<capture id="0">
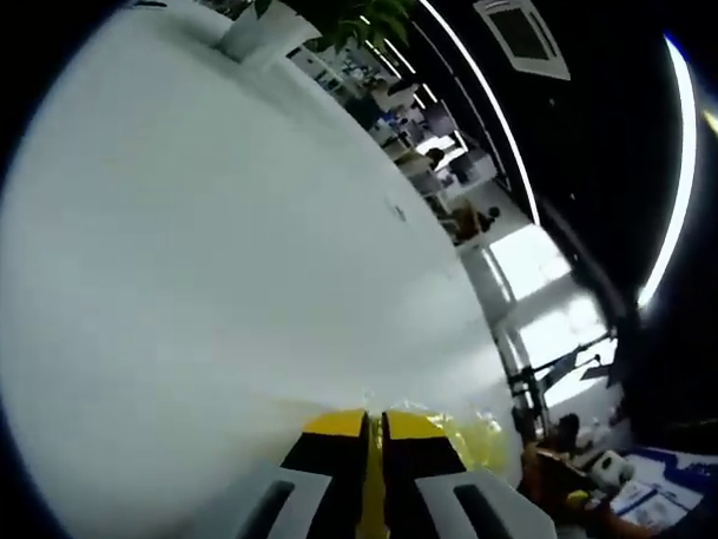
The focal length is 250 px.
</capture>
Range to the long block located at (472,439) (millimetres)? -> 202 millimeters.
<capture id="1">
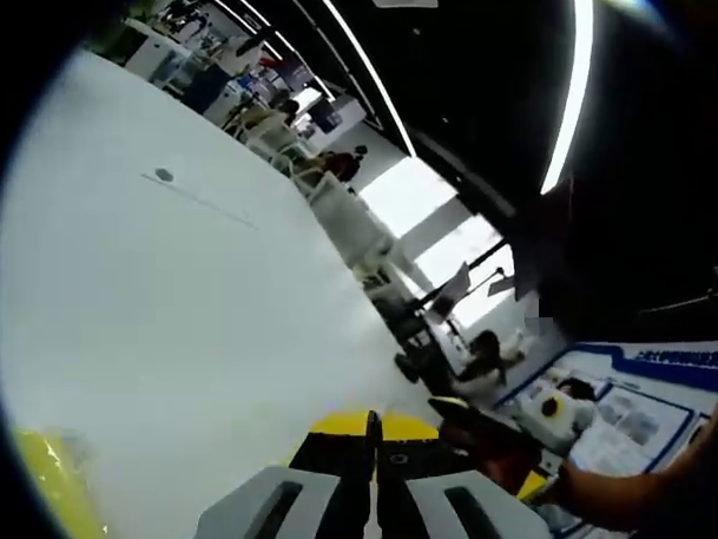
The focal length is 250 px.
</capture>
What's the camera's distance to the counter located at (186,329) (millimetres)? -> 207 millimeters.
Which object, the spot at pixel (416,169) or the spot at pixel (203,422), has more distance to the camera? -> The spot at pixel (416,169).
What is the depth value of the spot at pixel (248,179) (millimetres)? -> 649 millimeters.
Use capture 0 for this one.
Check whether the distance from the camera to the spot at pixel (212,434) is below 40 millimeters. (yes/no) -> No.
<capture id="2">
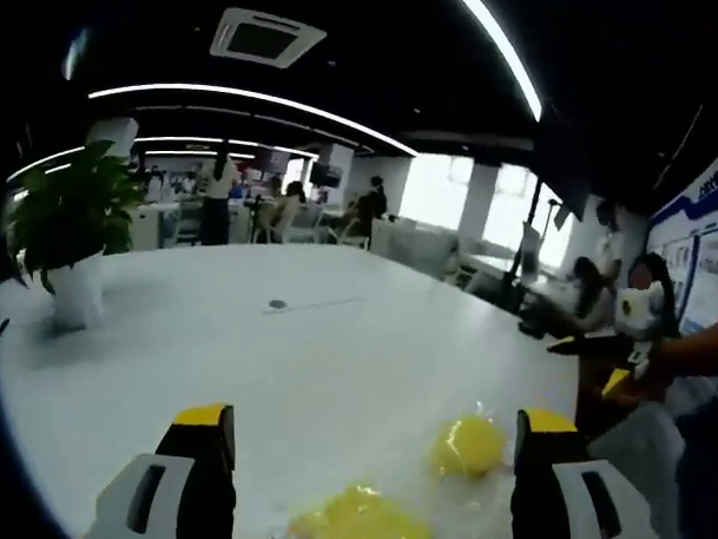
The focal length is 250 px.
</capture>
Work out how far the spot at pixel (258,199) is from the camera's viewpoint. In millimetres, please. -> 3036 millimeters.
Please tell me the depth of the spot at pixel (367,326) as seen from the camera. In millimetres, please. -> 502 millimeters.
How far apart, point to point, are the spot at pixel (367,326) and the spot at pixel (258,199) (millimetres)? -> 3055 millimeters.
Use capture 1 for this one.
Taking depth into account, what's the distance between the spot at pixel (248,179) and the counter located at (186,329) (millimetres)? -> 567 millimeters.
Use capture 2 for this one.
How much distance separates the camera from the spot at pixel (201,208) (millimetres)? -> 2313 millimeters.
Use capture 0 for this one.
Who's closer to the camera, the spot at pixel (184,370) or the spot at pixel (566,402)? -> The spot at pixel (184,370).
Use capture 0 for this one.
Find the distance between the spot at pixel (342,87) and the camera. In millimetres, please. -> 2367 millimeters.
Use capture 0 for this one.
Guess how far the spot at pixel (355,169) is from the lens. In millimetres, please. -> 427 millimeters.
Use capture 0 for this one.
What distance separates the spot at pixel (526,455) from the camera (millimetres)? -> 459 millimeters.
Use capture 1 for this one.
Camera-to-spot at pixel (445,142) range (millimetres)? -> 4033 millimeters.
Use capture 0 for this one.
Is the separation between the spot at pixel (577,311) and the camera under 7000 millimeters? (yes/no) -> Yes.
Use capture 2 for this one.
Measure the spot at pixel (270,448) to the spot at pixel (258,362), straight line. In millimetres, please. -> 149 millimeters.
